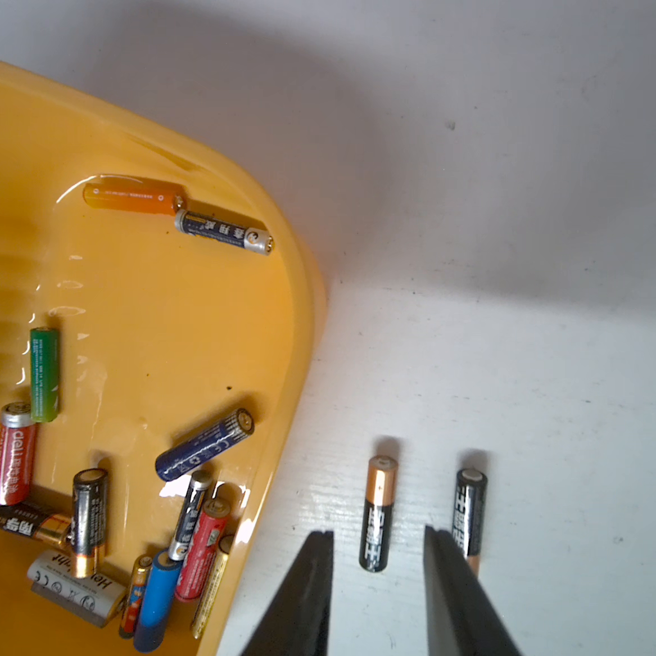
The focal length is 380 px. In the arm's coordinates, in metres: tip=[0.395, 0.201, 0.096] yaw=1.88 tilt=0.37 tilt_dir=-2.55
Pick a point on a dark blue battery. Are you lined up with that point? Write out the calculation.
Dark blue battery: at (204, 444)
Where the gripper would land: (393, 431)
Gap right in the picture ≈ -0.085 m
Gap up in the picture ≈ -0.005 m
Picture right, in the arm's axes = (cos(yaw), sin(yaw)) = (cos(1.88), sin(1.88)) = (-0.304, 0.953)
Picture up, in the arm's axes = (-sin(yaw), cos(yaw)) = (-0.953, -0.304)
Move = gap right · picture right + gap up · picture up = -0.085 · (-0.304, 0.953) + (-0.005) · (-0.953, -0.304) = (0.031, -0.079) m
Goal = tip + move = (0.395, 0.201) + (0.031, -0.079) = (0.426, 0.122) m
Length of the move = √(0.031² + (-0.079)²) = 0.085 m
Lined up (within 0.02 m)? 0.085 ≥ 0.02, so no
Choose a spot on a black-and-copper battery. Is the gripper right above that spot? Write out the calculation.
Black-and-copper battery: at (379, 513)
Where the gripper would land: (393, 431)
Gap right in the picture ≈ -0.005 m
Gap up in the picture ≈ -0.032 m
Picture right, in the arm's axes = (cos(yaw), sin(yaw)) = (cos(1.88), sin(1.88)) = (-0.304, 0.953)
Picture up, in the arm's axes = (-sin(yaw), cos(yaw)) = (-0.953, -0.304)
Move = gap right · picture right + gap up · picture up = -0.005 · (-0.304, 0.953) + (-0.032) · (-0.953, -0.304) = (0.032, 0.005) m
Goal = tip + move = (0.395, 0.201) + (0.032, 0.005) = (0.427, 0.206) m
Length of the move = √(0.032² + 0.005²) = 0.032 m
Lined up (within 0.02 m)? 0.032 ≥ 0.02, so no
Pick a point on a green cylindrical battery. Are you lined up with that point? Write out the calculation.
Green cylindrical battery: at (45, 374)
Where the gripper would land: (393, 431)
Gap right in the picture ≈ -0.169 m
Gap up in the picture ≈ 0.021 m
Picture right, in the arm's axes = (cos(yaw), sin(yaw)) = (cos(1.88), sin(1.88)) = (-0.304, 0.953)
Picture up, in the arm's axes = (-sin(yaw), cos(yaw)) = (-0.953, -0.304)
Move = gap right · picture right + gap up · picture up = -0.169 · (-0.304, 0.953) + 0.021 · (-0.953, -0.304) = (0.031, -0.167) m
Goal = tip + move = (0.395, 0.201) + (0.031, -0.167) = (0.426, 0.034) m
Length of the move = √(0.031² + (-0.167)²) = 0.170 m
Lined up (within 0.02 m)? 0.170 ≥ 0.02, so no
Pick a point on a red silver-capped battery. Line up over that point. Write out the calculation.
Red silver-capped battery: at (15, 453)
Where the gripper would land: (393, 431)
Gap right in the picture ≈ -0.187 m
Gap up in the picture ≈ -0.016 m
Picture right, in the arm's axes = (cos(yaw), sin(yaw)) = (cos(1.88), sin(1.88)) = (-0.304, 0.953)
Picture up, in the arm's axes = (-sin(yaw), cos(yaw)) = (-0.953, -0.304)
Move = gap right · picture right + gap up · picture up = -0.187 · (-0.304, 0.953) + (-0.016) · (-0.953, -0.304) = (0.072, -0.173) m
Goal = tip + move = (0.395, 0.201) + (0.072, -0.173) = (0.467, 0.028) m
Length of the move = √(0.072² + (-0.173)²) = 0.187 m
Lined up to begin with (within 0.02 m)? 0.187 ≥ 0.02, so no
